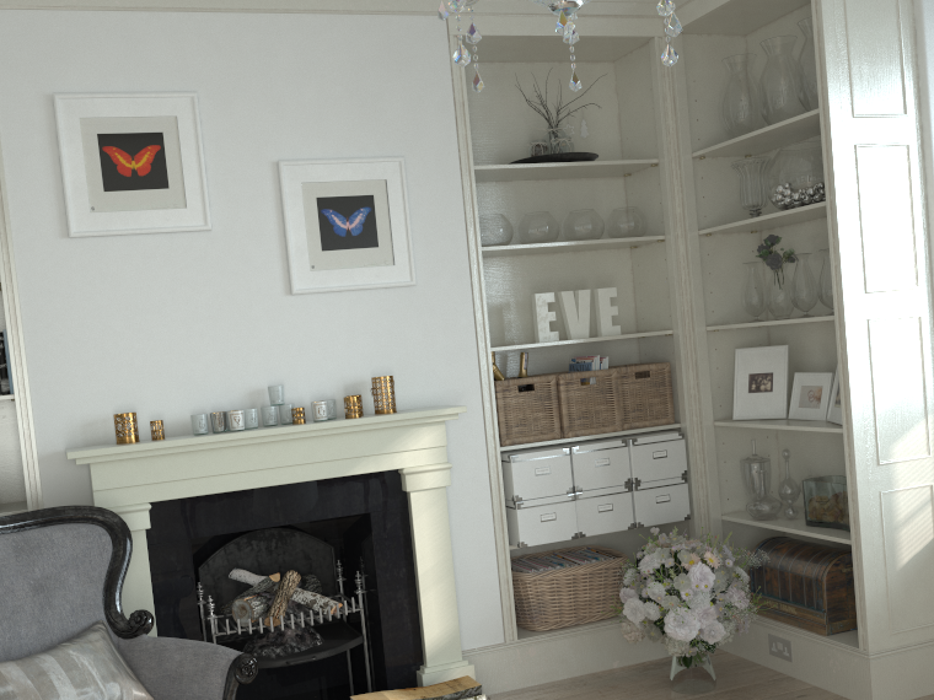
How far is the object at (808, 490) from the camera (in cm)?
456.4
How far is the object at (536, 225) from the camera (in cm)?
462.6
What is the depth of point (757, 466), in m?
4.607
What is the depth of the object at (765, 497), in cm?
452.2
